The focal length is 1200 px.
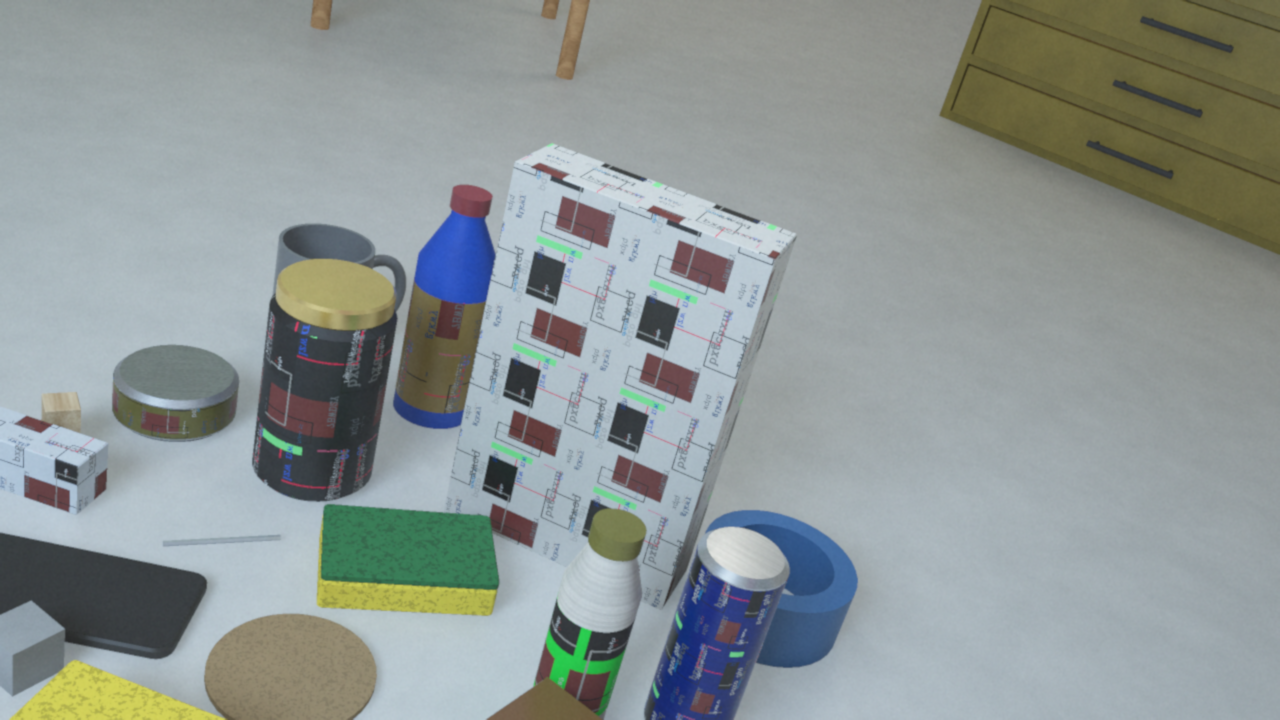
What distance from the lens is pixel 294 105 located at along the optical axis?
150.1 centimetres

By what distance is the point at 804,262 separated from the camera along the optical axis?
4.774 feet

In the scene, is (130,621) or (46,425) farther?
(46,425)

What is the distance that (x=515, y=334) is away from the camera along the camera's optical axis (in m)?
0.778

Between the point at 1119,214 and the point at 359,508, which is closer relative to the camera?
the point at 359,508

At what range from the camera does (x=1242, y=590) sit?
1029 mm

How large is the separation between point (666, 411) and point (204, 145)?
798 mm

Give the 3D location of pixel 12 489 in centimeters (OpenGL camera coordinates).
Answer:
(-39.8, -8.2, -76.1)

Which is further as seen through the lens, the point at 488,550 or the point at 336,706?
the point at 488,550

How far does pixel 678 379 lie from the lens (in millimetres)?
747

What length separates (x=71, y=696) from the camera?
1.939 ft

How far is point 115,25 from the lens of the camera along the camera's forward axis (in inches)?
63.06

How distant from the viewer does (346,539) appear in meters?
0.759

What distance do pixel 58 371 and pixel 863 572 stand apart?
2.037ft

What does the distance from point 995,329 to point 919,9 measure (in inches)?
88.07

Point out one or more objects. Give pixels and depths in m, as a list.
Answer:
- jar (323, 379): 0.776 m
- cube (29, 648): 0.623 m

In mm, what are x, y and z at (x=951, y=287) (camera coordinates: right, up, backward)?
(390, 91, -1503)
